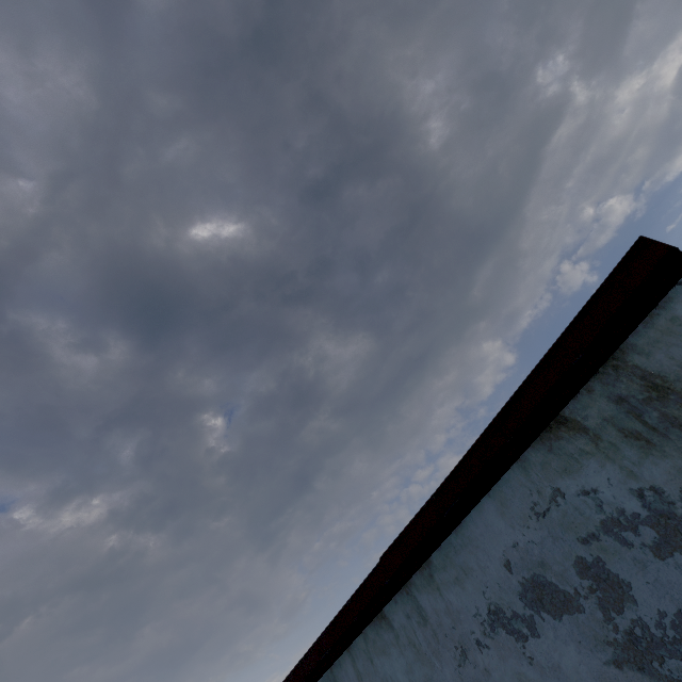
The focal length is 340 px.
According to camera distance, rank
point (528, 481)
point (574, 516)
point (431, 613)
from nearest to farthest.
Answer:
1. point (574, 516)
2. point (528, 481)
3. point (431, 613)

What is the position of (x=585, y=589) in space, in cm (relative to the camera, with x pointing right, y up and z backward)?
(143, -145, -199)

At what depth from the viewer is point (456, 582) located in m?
2.63

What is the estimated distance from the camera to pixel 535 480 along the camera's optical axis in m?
2.25

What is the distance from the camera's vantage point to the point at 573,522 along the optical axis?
2.06 meters

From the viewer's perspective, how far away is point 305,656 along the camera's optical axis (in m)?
3.93

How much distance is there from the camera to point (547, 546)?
2164 mm

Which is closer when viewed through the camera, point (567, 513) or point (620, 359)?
point (620, 359)

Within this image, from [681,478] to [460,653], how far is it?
79.6 inches

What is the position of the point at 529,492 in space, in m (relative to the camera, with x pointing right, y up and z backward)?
(1.25, -1.01, -2.27)

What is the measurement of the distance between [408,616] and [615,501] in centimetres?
205

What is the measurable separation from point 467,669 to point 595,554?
141 cm

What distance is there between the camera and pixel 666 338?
1.81 metres

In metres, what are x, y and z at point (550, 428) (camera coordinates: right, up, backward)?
(1.35, -0.57, -2.21)

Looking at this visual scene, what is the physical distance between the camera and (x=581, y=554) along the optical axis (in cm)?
202

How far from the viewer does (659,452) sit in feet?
5.88

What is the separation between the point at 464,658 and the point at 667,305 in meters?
2.77

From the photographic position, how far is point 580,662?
198 cm

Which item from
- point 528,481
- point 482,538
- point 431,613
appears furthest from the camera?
point 431,613

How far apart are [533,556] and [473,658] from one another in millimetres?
977

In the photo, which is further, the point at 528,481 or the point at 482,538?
the point at 482,538

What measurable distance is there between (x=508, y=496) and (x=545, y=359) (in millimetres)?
989

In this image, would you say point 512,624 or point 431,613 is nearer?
point 512,624
